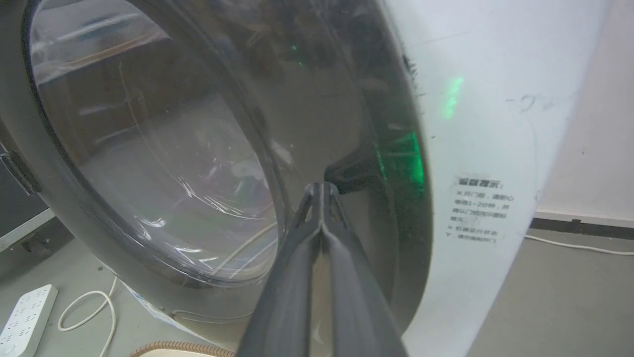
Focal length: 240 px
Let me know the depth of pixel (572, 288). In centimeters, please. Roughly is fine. The depth of pixel (572, 288) is 54cm.
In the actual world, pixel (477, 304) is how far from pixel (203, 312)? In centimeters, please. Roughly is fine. The distance from pixel (477, 304) to pixel (203, 312) is 29cm.
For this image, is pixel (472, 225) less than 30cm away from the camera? Yes.
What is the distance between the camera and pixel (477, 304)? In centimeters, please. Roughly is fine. The range from the camera to pixel (477, 304) is 19cm.
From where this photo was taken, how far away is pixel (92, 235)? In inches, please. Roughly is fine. From where the picture was taken, pixel (92, 235) is about 12in away.
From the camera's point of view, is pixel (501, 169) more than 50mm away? Yes.
